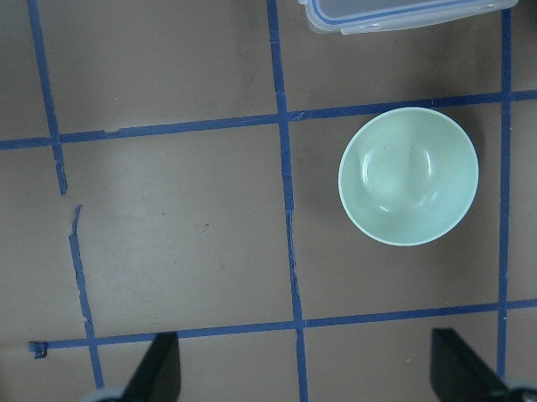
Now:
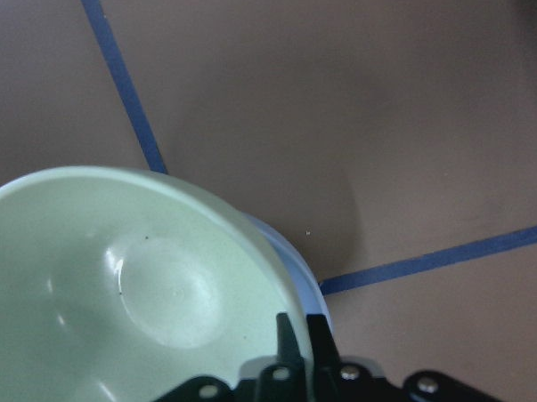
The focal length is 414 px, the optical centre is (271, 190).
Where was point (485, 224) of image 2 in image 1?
[207, 112]
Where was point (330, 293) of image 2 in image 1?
[123, 137]
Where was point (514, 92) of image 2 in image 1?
[227, 46]
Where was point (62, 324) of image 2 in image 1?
out of view
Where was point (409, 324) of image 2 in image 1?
[163, 163]
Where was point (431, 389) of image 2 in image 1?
on the gripper
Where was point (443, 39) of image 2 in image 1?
[198, 12]
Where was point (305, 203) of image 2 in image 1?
[117, 81]
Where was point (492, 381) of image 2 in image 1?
[202, 204]
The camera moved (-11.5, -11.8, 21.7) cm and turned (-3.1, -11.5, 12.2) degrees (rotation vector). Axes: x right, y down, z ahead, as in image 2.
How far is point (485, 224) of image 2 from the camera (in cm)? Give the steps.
Match in image 1: (207, 112)
Lens distortion: small
With the camera's turn undone = (207, 112) rotated by (3.1, 11.5, -12.2) degrees = (272, 96)
Shift in x = 272 − 485 = -213 px
Pixels from centre = 272 − 271 = 1 px
Depth = (focal length × move right − pixels from centre × move ahead) / shift = (414 × (-11.5) − 1 × 21.7) / (-213) = (-4761 − 21.7) / (-213) = -4782.7 / (-213) = 22.5 cm
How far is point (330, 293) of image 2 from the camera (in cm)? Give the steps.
Match in image 1: (123, 137)
Lens distortion: small
With the camera's turn undone = (123, 137) rotated by (3.1, 11.5, -12.2) degrees = (201, 140)
Shift in y = 140 − 293 = -153 px
Pixels from centre = 140 − 190 = -50 px
Depth = (focal length × move down − pixels from centre × move ahead) / shift = (414 × (-11.8) − (-50) × 21.7) / (-153) = (-4885.2 − (-1085)) / (-153) = -3800.2 / (-153) = 24.8 cm
